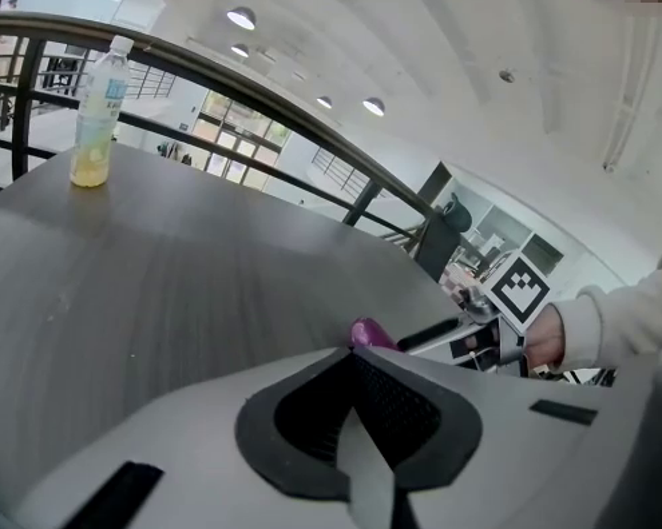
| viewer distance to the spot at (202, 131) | 5.713m |
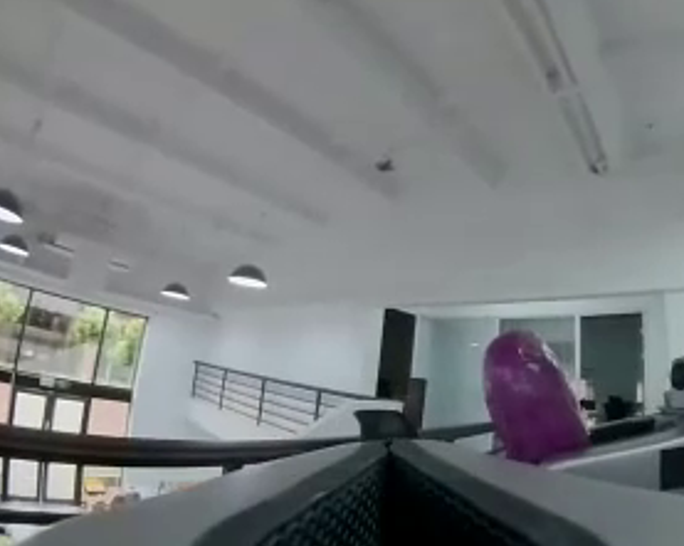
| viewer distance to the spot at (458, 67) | 2.800m |
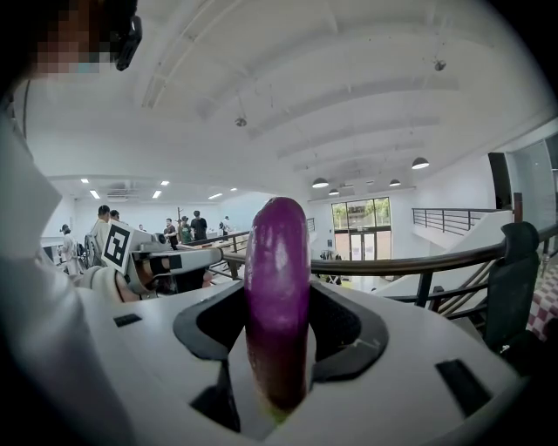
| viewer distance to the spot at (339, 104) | 2.545m |
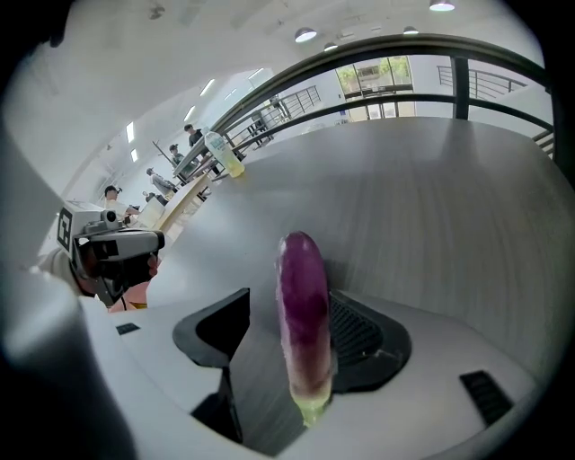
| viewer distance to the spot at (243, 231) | 0.260m |
